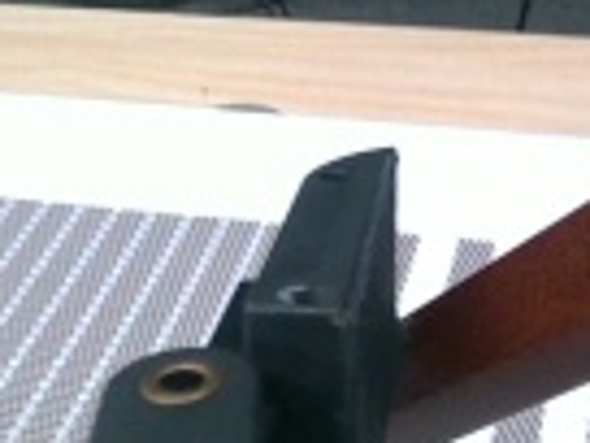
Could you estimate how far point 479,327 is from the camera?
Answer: Roughly 11.2 centimetres.
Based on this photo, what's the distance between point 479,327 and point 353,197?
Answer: Roughly 2.9 centimetres.
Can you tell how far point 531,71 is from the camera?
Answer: Roughly 37.0 centimetres.
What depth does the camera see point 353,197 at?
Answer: Roughly 9.2 centimetres.
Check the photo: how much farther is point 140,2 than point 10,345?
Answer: Roughly 144.3 centimetres.
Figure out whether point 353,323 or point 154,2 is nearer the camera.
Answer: Point 353,323.
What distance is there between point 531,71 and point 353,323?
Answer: Roughly 31.8 centimetres.
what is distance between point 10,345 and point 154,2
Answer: Roughly 151.6 centimetres.
